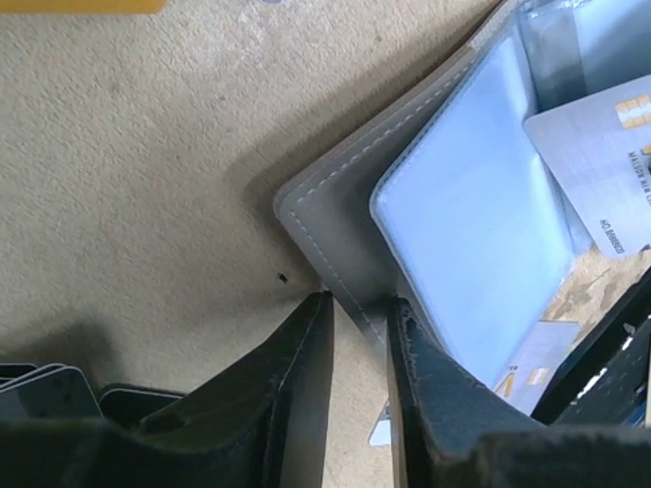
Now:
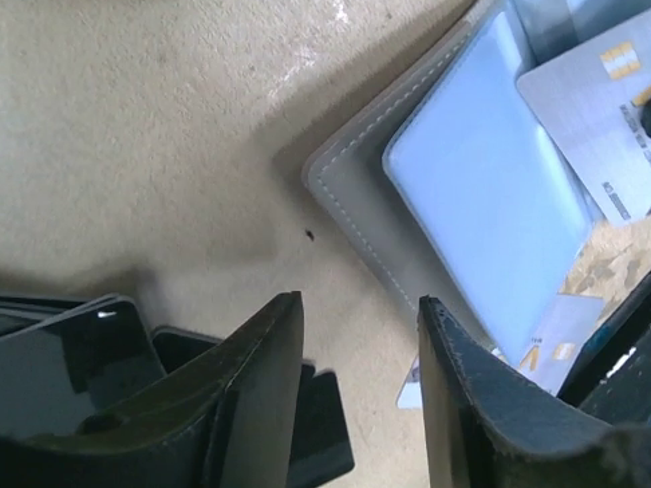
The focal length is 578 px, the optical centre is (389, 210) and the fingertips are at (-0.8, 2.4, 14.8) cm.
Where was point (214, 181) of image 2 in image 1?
[176, 224]
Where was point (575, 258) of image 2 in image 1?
[557, 288]
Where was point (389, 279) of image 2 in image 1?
[364, 319]
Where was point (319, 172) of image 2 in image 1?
[293, 204]
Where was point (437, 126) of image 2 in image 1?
[430, 165]
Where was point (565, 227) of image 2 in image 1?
[548, 255]
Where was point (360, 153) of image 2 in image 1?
[341, 185]
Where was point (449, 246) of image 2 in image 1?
[425, 279]
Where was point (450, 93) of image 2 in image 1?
[449, 125]
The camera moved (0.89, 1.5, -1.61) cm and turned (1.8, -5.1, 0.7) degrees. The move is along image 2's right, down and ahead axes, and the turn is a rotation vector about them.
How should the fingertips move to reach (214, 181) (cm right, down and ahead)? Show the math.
Same point in image 1: (176, 224)
Lens distortion: small
Corrected for the turn = (176, 224) rotated by (-1.8, 5.1, -0.7) degrees = (233, 244)
Disparity in y = 244 − 181 = 63 px
Pixels from centre = 244 − 210 = 34 px
Depth = (focal length × move down − pixels from centre × move ahead) / disparity = (578 × 1.5 − 34 × (-1.61)) / 63 = (867 − (-54.74)) / 63 = 921.74 / 63 = 14.6 cm
Right of the camera = (x − centre x) × depth / focal length = (214 − 389) × 14.6 / 578 = -4.4 cm
Down from the camera = (y − centre y) × depth / focal length = (181 − 210) × 14.6 / 578 = -0.7 cm
From the fingertips = (right, down, depth) − fingertips = (-4.4, -0.7, 14.6) − (-0.8, 2.4, 14.8) = (-3.6, -3.1, -0.2) cm
If I closed now, would that point be between the fingertips? no
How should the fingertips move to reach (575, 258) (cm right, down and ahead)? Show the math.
Same point in image 1: (557, 288)
Lens distortion: small
Corrected for the turn = (557, 288) rotated by (-1.8, 5.1, -0.7) degrees = (617, 307)
Disparity in y = 307 − 258 = 49 px
Pixels from centre = 307 − 210 = 97 px
Depth = (focal length × move down − pixels from centre × move ahead) / disparity = (578 × 1.5 − 97 × (-1.61)) / 49 = (867 − (-156.17)) / 49 = 1023.17 / 49 = 20.9 cm
Right of the camera = (x − centre x) × depth / focal length = (575 − 389) × 20.9 / 578 = 6.7 cm
Down from the camera = (y − centre y) × depth / focal length = (258 − 210) × 20.9 / 578 = 1.7 cm
From the fingertips = (right, down, depth) − fingertips = (6.7, 1.7, 20.9) − (-0.8, 2.4, 14.8) = (7.5, -0.7, 6.1) cm
If I closed now, would that point be between the fingertips? no
